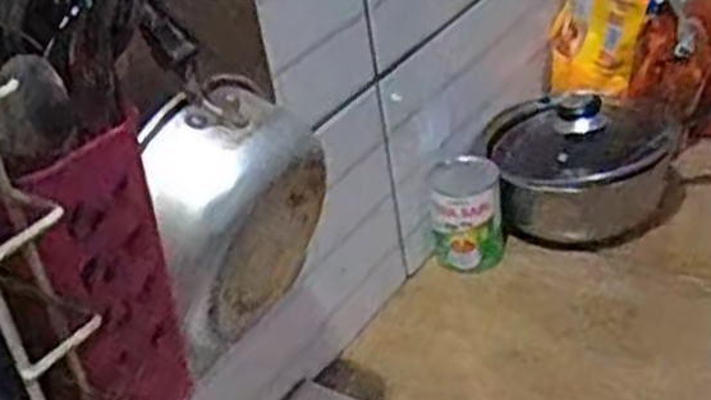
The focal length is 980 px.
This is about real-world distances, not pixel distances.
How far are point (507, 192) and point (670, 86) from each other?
0.852 feet

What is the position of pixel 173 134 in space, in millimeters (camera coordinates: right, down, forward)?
(-112, -40, 614)

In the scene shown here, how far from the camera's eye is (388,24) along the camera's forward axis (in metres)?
1.321

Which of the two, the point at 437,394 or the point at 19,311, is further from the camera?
the point at 437,394

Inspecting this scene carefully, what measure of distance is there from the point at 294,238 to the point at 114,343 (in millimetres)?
249

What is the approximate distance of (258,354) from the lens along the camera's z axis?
892mm

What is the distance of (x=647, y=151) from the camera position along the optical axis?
106.2 centimetres

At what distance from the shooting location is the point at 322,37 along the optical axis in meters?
0.935

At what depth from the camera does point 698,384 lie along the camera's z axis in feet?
2.826

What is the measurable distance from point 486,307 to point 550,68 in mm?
392

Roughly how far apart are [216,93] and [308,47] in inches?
12.76

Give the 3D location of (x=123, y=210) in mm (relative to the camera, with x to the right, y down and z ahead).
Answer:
(-97, 4, 420)

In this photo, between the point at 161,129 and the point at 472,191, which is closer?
the point at 161,129

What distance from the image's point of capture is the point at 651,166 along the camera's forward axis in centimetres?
100.7

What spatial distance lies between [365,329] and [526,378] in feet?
0.576

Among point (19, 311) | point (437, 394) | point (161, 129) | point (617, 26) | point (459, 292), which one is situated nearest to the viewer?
point (19, 311)

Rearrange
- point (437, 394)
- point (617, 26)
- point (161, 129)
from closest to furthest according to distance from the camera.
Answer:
point (161, 129) < point (437, 394) < point (617, 26)

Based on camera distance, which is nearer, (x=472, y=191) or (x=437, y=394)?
(x=437, y=394)

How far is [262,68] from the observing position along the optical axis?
784mm

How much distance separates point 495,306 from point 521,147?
0.712ft

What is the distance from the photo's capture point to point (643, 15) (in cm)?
114.6

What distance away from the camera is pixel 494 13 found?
1.265m

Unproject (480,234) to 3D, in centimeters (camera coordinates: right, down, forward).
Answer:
(13.1, 3.6, 102.8)
